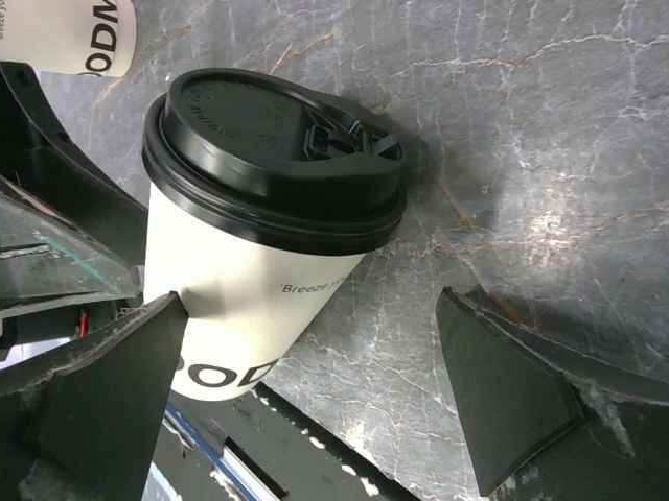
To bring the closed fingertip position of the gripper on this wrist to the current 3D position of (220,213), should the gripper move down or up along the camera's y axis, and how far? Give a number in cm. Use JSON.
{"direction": "up", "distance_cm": 2.7}

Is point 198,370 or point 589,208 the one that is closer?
point 589,208

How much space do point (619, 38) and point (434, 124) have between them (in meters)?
0.057

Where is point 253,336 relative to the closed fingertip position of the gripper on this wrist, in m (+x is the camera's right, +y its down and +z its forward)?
(-0.020, 0.013, 0.007)

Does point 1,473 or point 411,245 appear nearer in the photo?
point 1,473

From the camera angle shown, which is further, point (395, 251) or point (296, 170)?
point (395, 251)

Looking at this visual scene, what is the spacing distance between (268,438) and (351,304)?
0.100m

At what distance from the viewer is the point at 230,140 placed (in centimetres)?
12.2

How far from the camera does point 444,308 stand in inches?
5.74

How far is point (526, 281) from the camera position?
5.55 inches

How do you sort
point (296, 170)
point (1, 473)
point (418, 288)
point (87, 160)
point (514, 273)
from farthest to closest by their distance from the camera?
point (87, 160), point (418, 288), point (514, 273), point (296, 170), point (1, 473)

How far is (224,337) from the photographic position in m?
0.156

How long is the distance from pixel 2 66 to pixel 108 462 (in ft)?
0.629

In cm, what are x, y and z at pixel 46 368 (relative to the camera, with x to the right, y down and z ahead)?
(-5.5, 2.3, 8.3)

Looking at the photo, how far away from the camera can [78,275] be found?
0.559 feet

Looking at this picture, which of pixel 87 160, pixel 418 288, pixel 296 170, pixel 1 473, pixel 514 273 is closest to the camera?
pixel 1 473

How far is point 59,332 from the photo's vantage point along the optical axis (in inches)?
15.74

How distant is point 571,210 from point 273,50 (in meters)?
0.159

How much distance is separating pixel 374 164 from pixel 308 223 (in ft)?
0.092

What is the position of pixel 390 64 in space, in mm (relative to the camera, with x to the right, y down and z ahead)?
(21, -71, 173)

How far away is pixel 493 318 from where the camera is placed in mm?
119

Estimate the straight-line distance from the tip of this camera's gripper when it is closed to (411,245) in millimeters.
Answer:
46

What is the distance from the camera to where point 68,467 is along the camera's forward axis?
7.8 centimetres

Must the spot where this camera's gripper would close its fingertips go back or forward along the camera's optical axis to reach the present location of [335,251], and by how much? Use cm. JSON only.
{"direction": "back", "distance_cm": 2.0}

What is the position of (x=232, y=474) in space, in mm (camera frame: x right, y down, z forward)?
(-60, 132, 262)

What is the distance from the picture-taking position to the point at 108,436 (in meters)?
0.093

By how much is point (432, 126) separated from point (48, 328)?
0.388m
